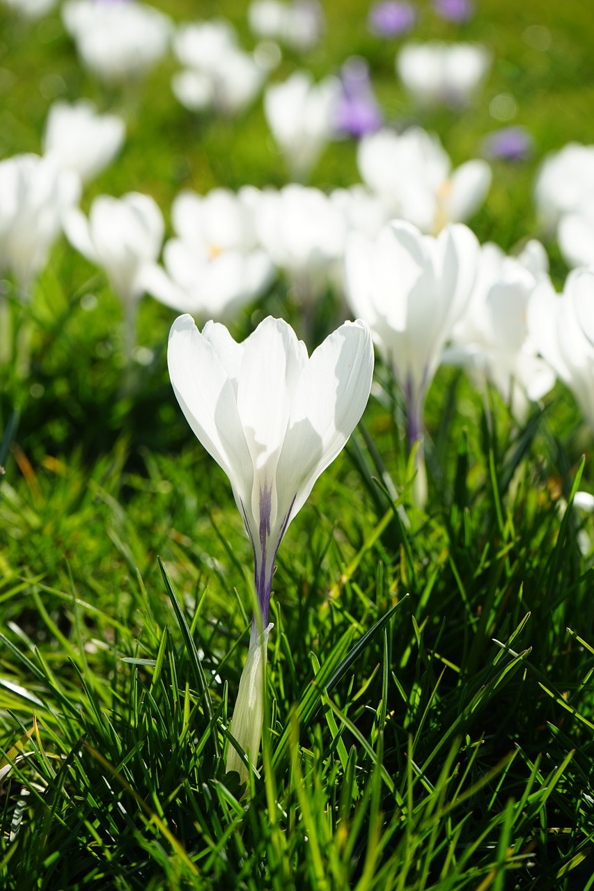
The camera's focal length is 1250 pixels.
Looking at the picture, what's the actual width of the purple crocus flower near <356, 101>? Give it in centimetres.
2.4 cm
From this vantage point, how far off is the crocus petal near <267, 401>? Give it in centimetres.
23.0 cm
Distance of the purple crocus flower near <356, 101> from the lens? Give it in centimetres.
76.8 cm
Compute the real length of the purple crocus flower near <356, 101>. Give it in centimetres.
4.8 cm
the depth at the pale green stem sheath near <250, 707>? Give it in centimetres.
23.8 cm
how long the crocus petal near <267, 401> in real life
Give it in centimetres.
4.2 cm
